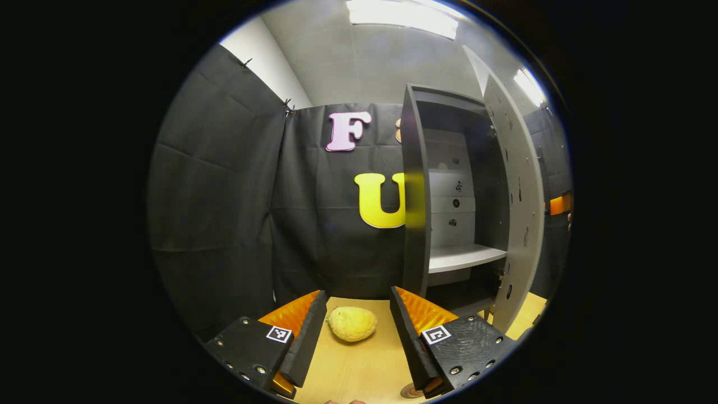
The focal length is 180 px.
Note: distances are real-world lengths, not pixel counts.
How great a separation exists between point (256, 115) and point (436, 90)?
3.600ft

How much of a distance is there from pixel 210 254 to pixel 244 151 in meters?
0.68

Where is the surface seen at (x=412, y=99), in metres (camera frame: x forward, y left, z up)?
(0.491, -0.190, 0.407)

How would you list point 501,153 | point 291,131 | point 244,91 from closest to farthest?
point 501,153 → point 244,91 → point 291,131

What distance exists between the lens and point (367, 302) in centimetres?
87.9

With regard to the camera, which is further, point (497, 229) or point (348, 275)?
point (348, 275)

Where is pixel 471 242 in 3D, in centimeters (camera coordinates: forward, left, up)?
(76.4, -59.0, -22.6)

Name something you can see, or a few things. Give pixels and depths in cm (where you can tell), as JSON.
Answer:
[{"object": "yellow lemon", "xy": [351, 323], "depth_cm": 50.9}, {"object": "coaster", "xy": [412, 391]}, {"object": "bench", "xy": [359, 370]}, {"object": "cabinet", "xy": [417, 191]}]

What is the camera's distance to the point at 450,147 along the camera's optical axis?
0.79 metres

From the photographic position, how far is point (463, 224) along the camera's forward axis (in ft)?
2.52

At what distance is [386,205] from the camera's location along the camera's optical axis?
982 mm

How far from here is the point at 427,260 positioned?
0.44 metres

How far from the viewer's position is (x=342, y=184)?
1026mm

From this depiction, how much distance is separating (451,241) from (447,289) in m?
0.27

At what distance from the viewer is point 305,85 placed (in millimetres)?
2318

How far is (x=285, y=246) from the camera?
39.28 inches

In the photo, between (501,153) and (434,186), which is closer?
(501,153)

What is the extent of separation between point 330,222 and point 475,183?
2.715 feet
